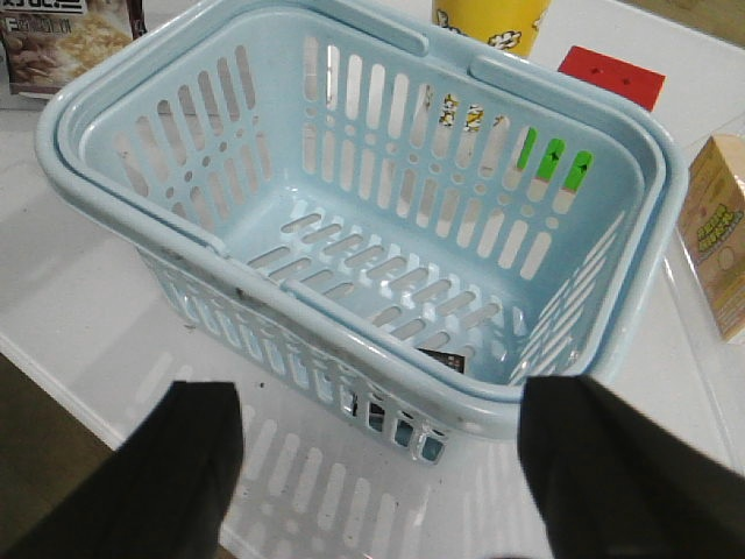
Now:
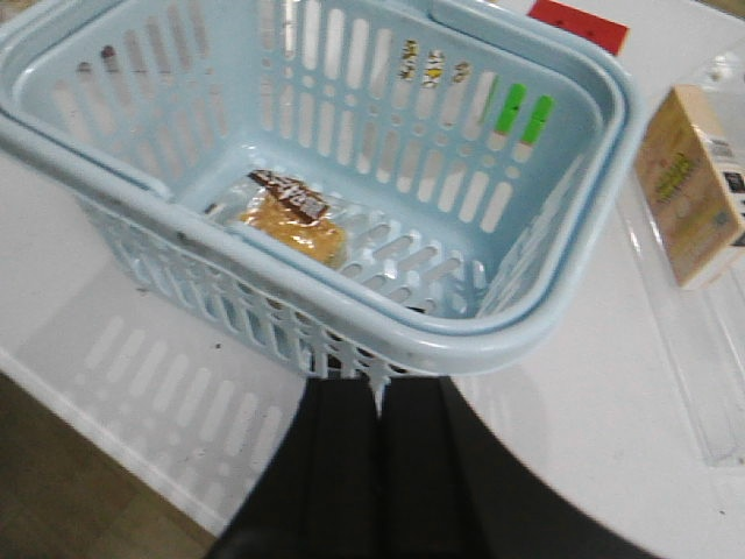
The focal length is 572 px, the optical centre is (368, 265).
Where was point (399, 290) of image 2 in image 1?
[438, 334]
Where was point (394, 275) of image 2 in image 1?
[433, 319]
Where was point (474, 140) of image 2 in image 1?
[513, 190]
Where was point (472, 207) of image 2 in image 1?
[511, 255]
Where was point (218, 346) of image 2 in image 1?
[261, 385]
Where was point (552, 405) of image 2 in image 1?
hidden
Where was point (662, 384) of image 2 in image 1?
[705, 437]
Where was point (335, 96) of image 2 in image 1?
[376, 144]
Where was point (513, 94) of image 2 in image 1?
[553, 147]
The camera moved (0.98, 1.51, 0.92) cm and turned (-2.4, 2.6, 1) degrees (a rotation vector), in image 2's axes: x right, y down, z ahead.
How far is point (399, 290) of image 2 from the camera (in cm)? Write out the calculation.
Match in image 1: (438, 334)
Lens distortion: small
Without the rotation = (438, 334) rotated by (2.4, -2.6, -1) degrees = (413, 309)
Shift in y = 309 - 290 = 19 px
Pixels from centre = 309 - 265 = 44 px
Depth = (focal length · move down - pixels from centre · move ahead) / shift = (572 · 1.51 - 44 · 0.92) / 19 = (863.72 - 40.48) / 19 = 823.24 / 19 = 43.3 cm
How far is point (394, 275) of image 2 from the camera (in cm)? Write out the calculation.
Match in image 1: (433, 319)
Lens distortion: small
Without the rotation = (433, 319) rotated by (2.4, -2.6, -1) degrees = (407, 294)
Shift in y = 294 - 275 = 19 px
Pixels from centre = 294 - 265 = 29 px
Depth = (focal length · move down - pixels from centre · move ahead) / shift = (572 · 1.51 - 29 · 0.92) / 19 = (863.72 - 26.68) / 19 = 837.04 / 19 = 44.1 cm
